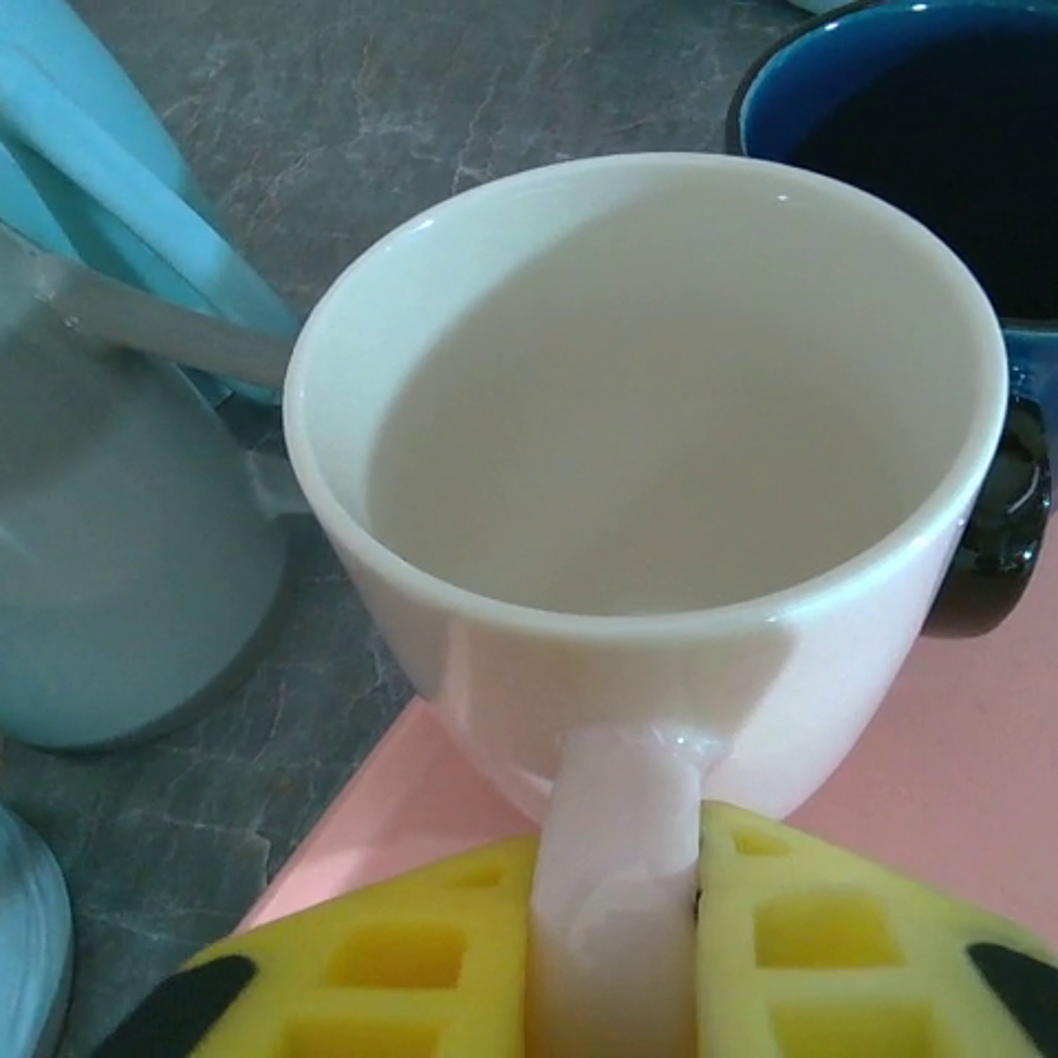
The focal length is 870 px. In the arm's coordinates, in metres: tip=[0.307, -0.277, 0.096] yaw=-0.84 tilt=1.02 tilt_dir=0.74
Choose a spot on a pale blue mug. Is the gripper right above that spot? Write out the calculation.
Pale blue mug: at (25, 115)
Spot straight below the gripper: (610, 852)
Offset right in the image ≈ -0.112 m
Offset up in the image ≈ 0.136 m
Image right, in the arm's axes = (cos(yaw), sin(yaw)) = (cos(-0.84), sin(-0.84)) = (0.667, -0.745)
Image up, in the arm's axes = (-sin(yaw), cos(yaw)) = (0.745, 0.667)
Move = offset right × image right + offset up × image up = -0.112 × (0.667, -0.745) + 0.136 × (0.745, 0.667) = (0.027, 0.174) m
Target = tip + move = (0.307, -0.277) + (0.027, 0.174) = (0.334, -0.103) m
Length of the move = √(0.027² + 0.174²) = 0.176 m
Lined up (within 0.02 m)? 0.176 ≥ 0.02, so no
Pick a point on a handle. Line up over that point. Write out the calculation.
Handle: at (999, 549)
Spot straight below the gripper: (610, 852)
Offset right in the image ≈ 0.054 m
Offset up in the image ≈ 0.040 m
Image right, in the arm's axes = (cos(yaw), sin(yaw)) = (cos(-0.84), sin(-0.84)) = (0.667, -0.745)
Image up, in the arm's axes = (-sin(yaw), cos(yaw)) = (0.745, 0.667)
Move = offset right × image right + offset up × image up = 0.054 × (0.667, -0.745) + 0.040 × (0.745, 0.667) = (0.066, -0.014) m
Target = tip + move = (0.307, -0.277) + (0.066, -0.014) = (0.373, -0.291) m
Length of the move = √(0.066² + (-0.014)²) = 0.067 m
Lined up before the move (within 0.02 m)? 0.067 ≥ 0.02, so no
